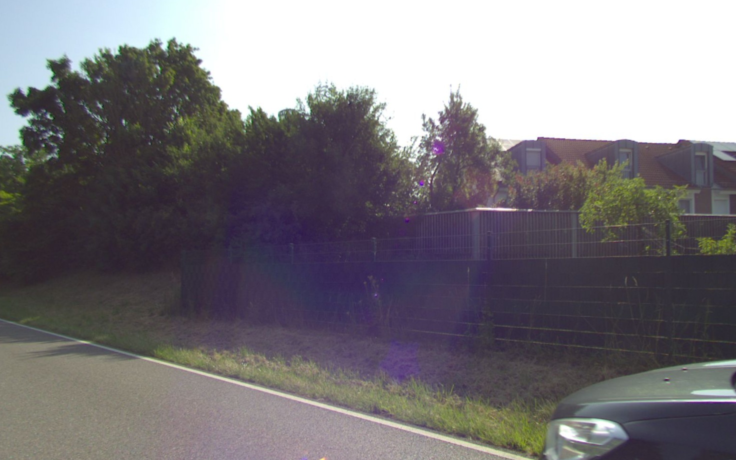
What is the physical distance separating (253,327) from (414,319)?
4320 millimetres

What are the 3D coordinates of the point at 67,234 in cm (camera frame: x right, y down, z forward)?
(-1808, 29, 3074)

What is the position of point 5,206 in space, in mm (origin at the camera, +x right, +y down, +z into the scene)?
(-25565, -1572, 36245)

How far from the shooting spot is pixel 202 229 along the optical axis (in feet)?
63.7

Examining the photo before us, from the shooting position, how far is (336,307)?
9849 mm

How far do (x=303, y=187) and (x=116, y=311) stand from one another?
703 cm

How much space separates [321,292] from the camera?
1038 cm

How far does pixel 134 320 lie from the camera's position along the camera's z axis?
14.5 m

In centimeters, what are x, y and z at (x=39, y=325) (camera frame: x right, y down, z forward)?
(-937, 266, 1446)

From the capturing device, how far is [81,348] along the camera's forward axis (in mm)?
10182

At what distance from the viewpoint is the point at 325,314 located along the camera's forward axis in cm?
1020

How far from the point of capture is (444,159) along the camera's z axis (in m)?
20.1

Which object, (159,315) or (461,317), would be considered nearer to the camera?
(461,317)

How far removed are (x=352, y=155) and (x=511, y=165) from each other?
23.6 feet

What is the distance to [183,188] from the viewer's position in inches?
898

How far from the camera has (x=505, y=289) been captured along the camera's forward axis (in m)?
7.52

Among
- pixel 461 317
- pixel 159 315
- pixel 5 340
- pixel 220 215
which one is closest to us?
pixel 461 317

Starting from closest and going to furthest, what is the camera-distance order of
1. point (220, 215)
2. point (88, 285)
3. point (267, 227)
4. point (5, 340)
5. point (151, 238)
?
1. point (5, 340)
2. point (267, 227)
3. point (220, 215)
4. point (151, 238)
5. point (88, 285)

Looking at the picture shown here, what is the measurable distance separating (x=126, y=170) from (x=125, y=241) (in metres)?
5.22

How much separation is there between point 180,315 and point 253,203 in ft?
19.2

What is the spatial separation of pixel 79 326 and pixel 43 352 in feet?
16.6

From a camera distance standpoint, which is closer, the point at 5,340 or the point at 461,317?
the point at 461,317

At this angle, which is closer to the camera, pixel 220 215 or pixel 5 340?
pixel 5 340
